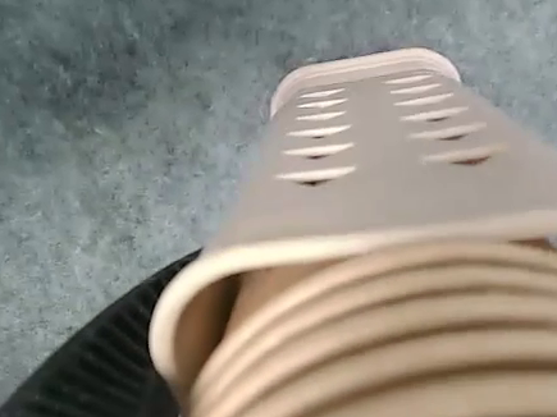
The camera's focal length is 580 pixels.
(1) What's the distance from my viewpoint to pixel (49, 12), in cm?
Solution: about 21 cm
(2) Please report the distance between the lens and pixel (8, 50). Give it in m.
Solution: about 0.21 m
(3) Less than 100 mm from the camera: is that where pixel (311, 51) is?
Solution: no
